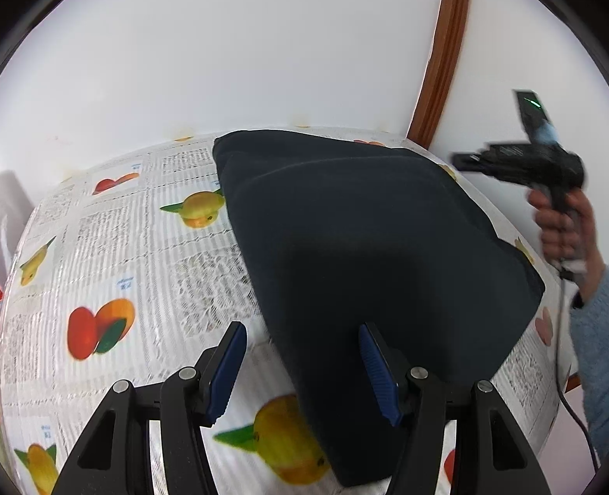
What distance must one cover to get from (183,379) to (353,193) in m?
0.16

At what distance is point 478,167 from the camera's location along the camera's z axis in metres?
0.21

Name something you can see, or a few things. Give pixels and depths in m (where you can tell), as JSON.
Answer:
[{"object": "dark navy folded garment", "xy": [363, 248], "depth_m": 0.146}, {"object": "fruit-print tablecloth", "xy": [111, 248], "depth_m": 0.193}, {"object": "blue sleeve", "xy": [596, 345]}]

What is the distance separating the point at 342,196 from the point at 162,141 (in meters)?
0.38

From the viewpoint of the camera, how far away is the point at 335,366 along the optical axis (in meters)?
0.11

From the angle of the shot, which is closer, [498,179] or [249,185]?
[249,185]

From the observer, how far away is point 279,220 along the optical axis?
0.15m

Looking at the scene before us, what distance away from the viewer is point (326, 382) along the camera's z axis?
4.14 inches

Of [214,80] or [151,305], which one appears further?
[214,80]

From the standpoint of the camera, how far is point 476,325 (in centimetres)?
12.8

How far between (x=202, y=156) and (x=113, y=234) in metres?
0.19

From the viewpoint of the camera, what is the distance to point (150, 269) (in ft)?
0.61

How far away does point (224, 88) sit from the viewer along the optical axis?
34.5 cm

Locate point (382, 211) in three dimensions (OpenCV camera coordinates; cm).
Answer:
(5.8, -2.7, 16.9)

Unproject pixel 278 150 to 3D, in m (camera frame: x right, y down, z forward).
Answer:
(-0.028, -0.106, 0.244)

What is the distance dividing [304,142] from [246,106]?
0.22 metres

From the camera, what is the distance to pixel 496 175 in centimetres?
20.6

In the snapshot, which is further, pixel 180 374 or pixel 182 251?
pixel 182 251
